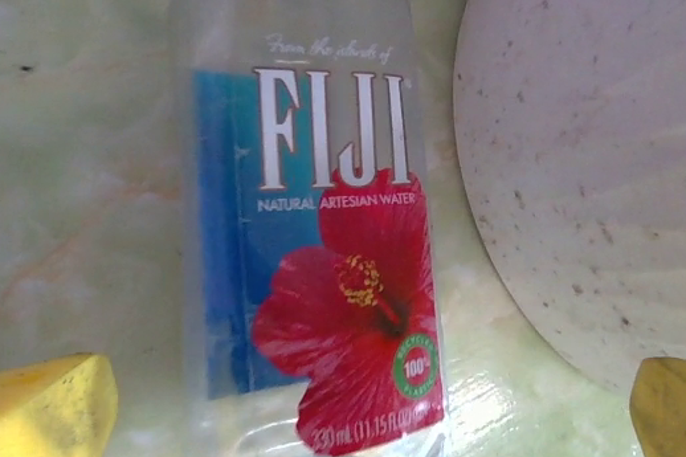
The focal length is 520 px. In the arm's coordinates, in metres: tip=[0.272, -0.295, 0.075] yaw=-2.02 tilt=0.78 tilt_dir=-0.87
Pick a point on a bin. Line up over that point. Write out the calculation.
Bin: at (632, 135)
Going straight down, the gripper lands at: (363, 347)
Offset right in the image ≈ 0.045 m
Offset up in the image ≈ 0.040 m
Image right, in the arm's axes = (cos(yaw), sin(yaw)) = (cos(-2.02), sin(-2.02)) = (-0.434, -0.901)
Image up, in the arm's axes = (-sin(yaw), cos(yaw)) = (0.901, -0.434)
Move = offset right × image right + offset up × image up = 0.045 × (-0.434, -0.901) + 0.040 × (0.901, -0.434) = (0.017, -0.058) m
New position = tip + move = (0.272, -0.295) + (0.017, -0.058) = (0.289, -0.353) m
Length of the move = √(0.017² + (-0.058)²) = 0.060 m
Lined up already (within 0.02 m)? 0.060 ≥ 0.02, so no
